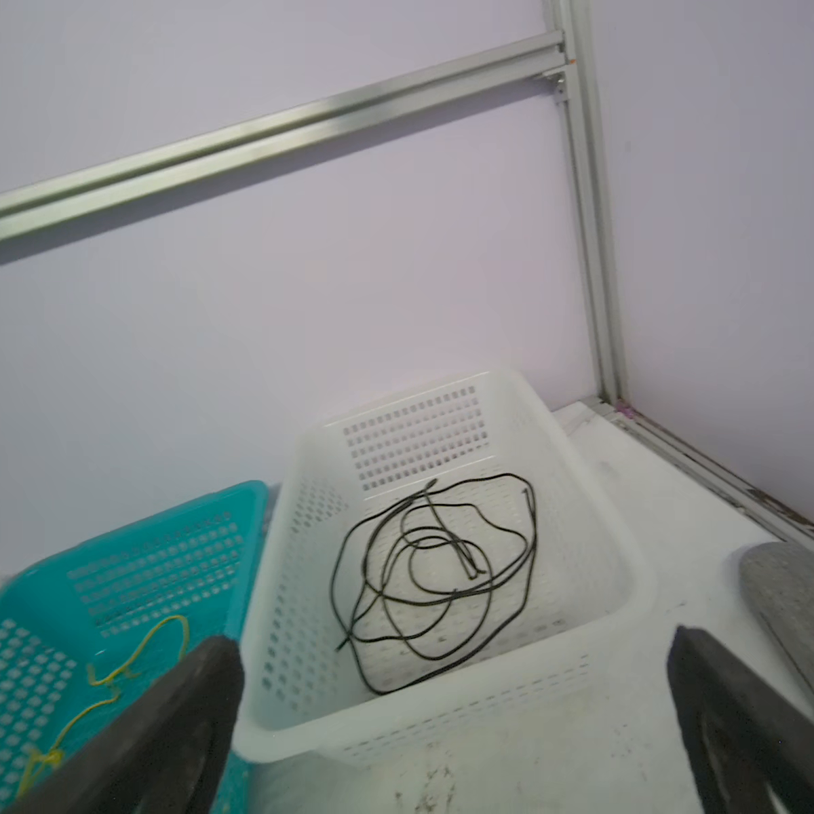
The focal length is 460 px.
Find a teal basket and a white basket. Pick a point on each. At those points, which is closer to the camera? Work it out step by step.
Teal basket: at (79, 608), depth ≈ 45.6 cm
White basket: at (464, 428), depth ≈ 55.8 cm
Depths: 45.6 < 55.8
Answer: teal basket
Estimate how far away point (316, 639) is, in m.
0.36
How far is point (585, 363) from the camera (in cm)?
64.4
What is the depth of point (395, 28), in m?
0.44
